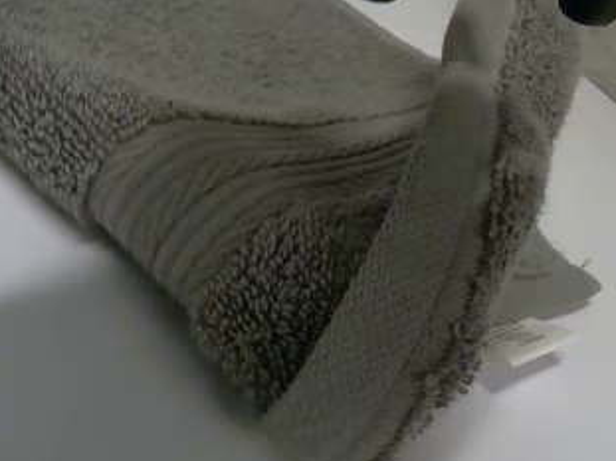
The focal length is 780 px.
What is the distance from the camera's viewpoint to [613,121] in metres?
0.59

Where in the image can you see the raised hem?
(434, 200)

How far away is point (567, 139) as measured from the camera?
50.5cm

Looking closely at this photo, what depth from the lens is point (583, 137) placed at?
525 mm

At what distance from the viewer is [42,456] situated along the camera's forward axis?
0.619 feet
